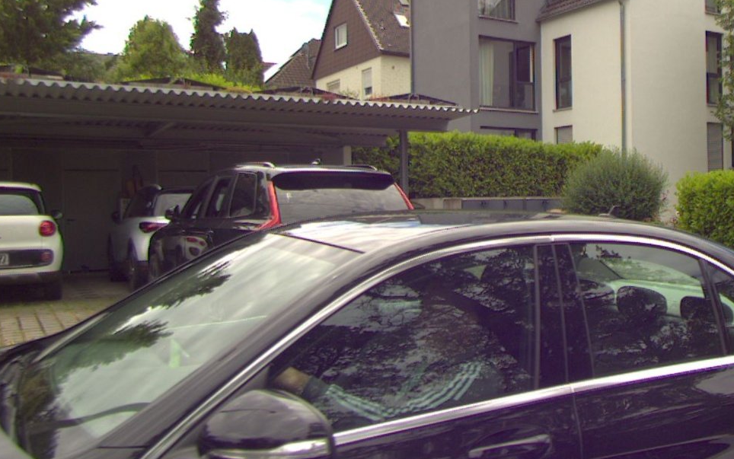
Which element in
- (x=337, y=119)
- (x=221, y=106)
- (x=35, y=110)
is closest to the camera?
(x=35, y=110)

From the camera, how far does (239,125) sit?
54.0 feet

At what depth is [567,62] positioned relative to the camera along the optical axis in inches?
933

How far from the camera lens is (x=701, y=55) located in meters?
22.9

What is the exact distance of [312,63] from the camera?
4398 centimetres

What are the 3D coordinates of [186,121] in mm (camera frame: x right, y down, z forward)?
(-3595, -2111, 15794)

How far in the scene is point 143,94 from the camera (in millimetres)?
12794

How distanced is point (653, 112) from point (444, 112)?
994cm

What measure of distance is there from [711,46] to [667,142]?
411 cm

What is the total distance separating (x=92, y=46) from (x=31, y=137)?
14228mm

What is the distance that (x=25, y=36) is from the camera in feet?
97.7

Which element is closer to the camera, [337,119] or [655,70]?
[337,119]

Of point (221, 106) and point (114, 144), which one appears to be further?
point (114, 144)

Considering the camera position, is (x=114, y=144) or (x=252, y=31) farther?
(x=252, y=31)

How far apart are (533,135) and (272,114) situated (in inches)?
534

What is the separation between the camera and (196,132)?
52.7ft

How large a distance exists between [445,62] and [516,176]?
19.9 ft

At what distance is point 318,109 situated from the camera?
1424cm

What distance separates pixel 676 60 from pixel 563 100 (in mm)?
4494

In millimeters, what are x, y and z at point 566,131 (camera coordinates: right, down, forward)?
(6606, -3124, 24130)

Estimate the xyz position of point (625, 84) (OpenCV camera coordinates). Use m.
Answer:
(7.72, -4.15, 21.47)

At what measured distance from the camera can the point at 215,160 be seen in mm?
18542

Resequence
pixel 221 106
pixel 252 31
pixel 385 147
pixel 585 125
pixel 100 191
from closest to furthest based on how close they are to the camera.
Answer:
pixel 221 106 < pixel 100 191 < pixel 385 147 < pixel 585 125 < pixel 252 31
